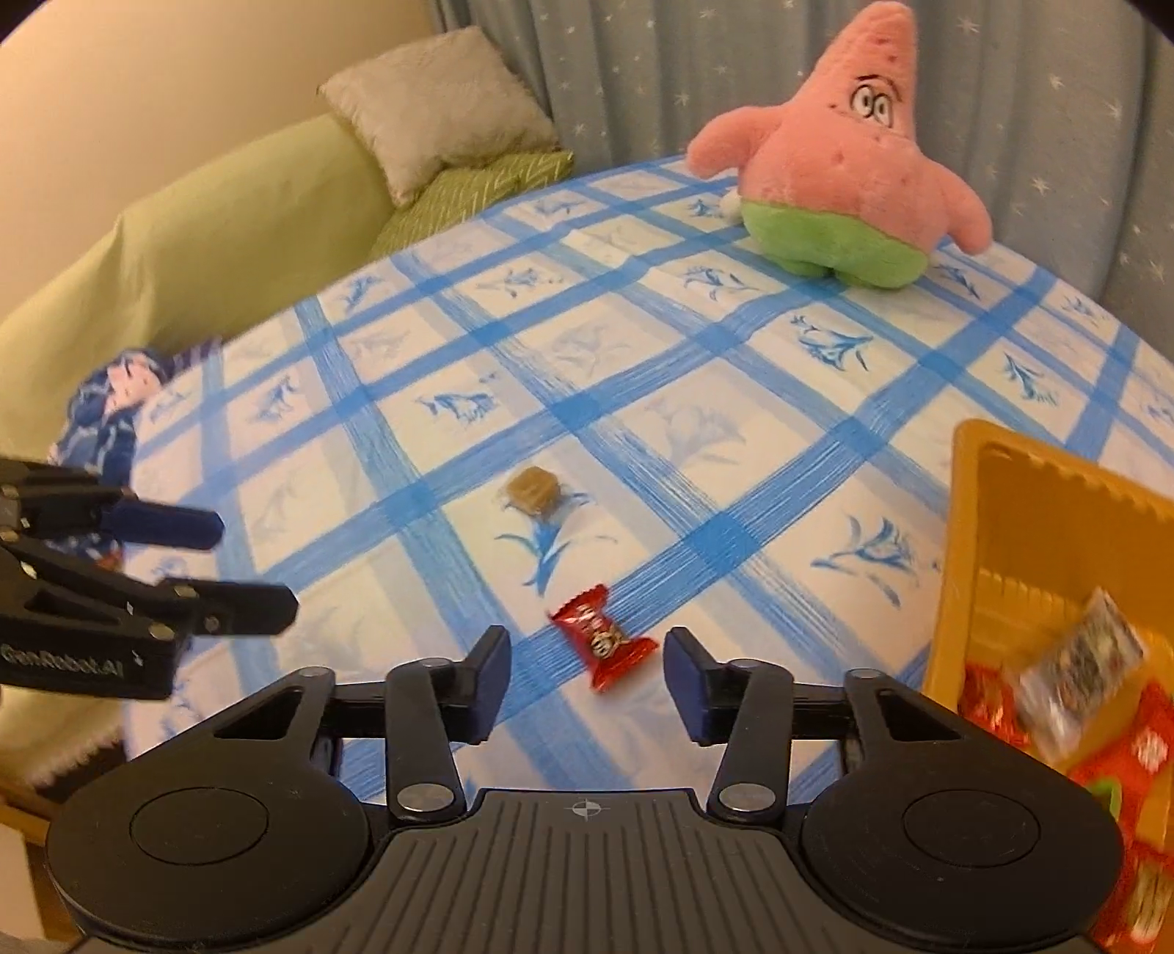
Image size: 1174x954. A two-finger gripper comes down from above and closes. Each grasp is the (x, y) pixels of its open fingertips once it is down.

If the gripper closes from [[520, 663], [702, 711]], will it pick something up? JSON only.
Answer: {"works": false, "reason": "slips"}

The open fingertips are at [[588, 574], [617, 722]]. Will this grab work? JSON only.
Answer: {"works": true}

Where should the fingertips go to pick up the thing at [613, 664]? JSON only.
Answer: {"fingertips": [[556, 738], [630, 556]]}

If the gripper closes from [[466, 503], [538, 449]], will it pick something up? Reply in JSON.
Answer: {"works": false, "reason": "misses"}

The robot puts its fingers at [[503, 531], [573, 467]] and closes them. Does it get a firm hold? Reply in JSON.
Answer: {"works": true}

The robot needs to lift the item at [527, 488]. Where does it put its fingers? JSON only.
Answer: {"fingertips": [[505, 478], [569, 515]]}

